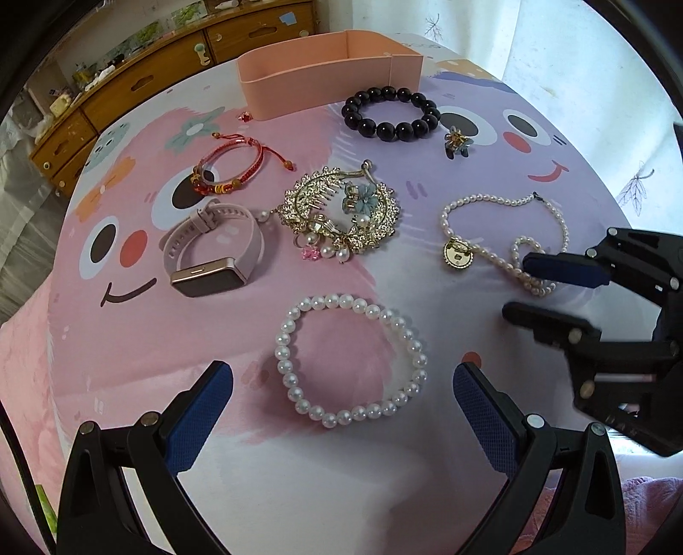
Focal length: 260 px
Q1. What's the range from the camera to the spot at 547,220? Measure in centimeters.
A1. 15.5

Q2. The spot at 427,196 vs the spot at 546,407, which is nearer the lens?
A2. spot at 546,407

Q3. What's the range from the camera to the spot at 177,132? Measure in centimeters.
A3. 21.5

